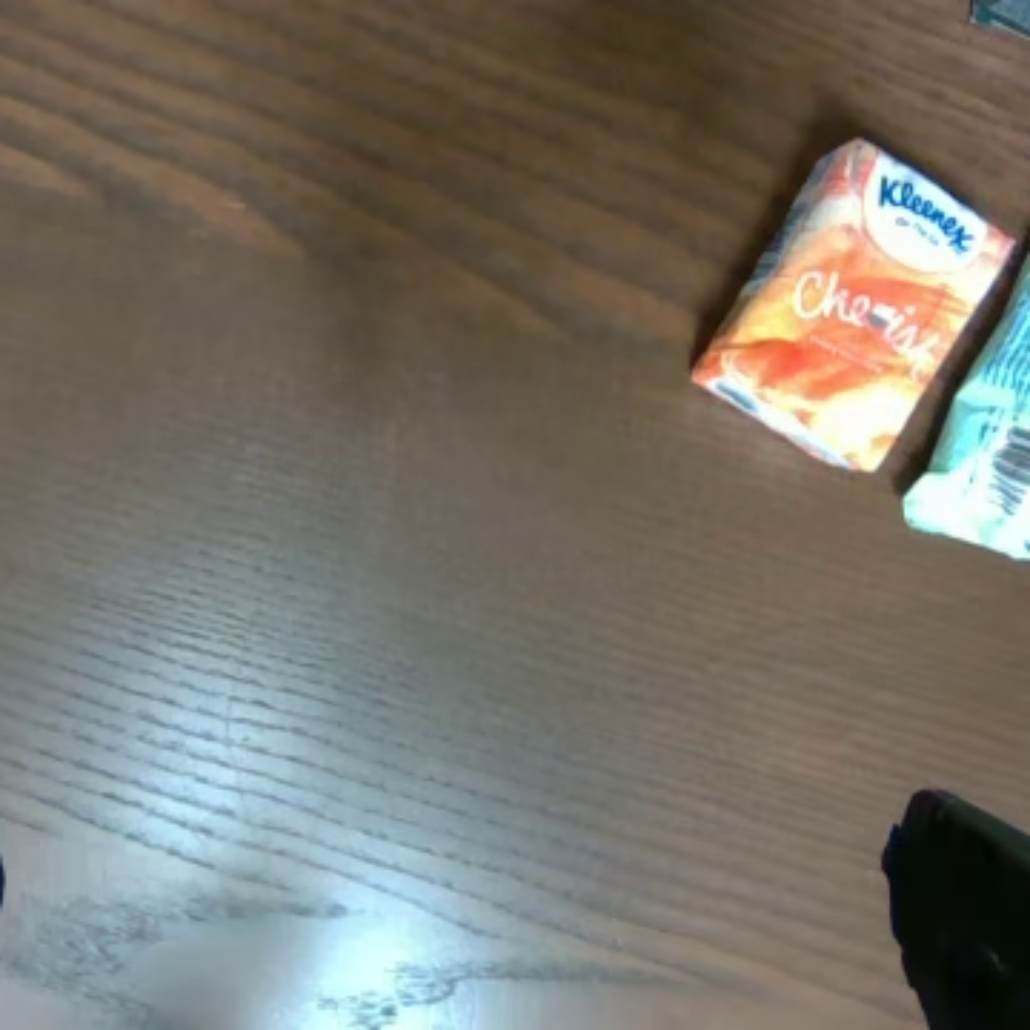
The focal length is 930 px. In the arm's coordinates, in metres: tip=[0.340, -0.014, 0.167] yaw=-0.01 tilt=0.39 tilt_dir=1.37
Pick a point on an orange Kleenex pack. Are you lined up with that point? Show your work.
Orange Kleenex pack: at (882, 258)
Where the gripper would land: (383, 590)
Offset right in the picture ≈ 0.127 m
Offset up in the picture ≈ 0.092 m
Picture right, in the arm's axes = (cos(yaw), sin(yaw)) = (cos(-0.01), sin(-0.01)) = (1.000, -0.010)
Picture up, in the arm's axes = (-sin(yaw), cos(yaw)) = (0.010, 1.000)
Move = offset right × picture right + offset up × picture up = 0.127 × (1.000, -0.010) + 0.092 × (0.010, 1.000) = (0.128, 0.091) m
Goal = tip + move = (0.340, -0.014) + (0.128, 0.091) = (0.468, 0.077) m
Length of the move = √(0.128² + 0.091²) = 0.157 m
Lined up (within 0.02 m)? 0.157 ≥ 0.02, so no
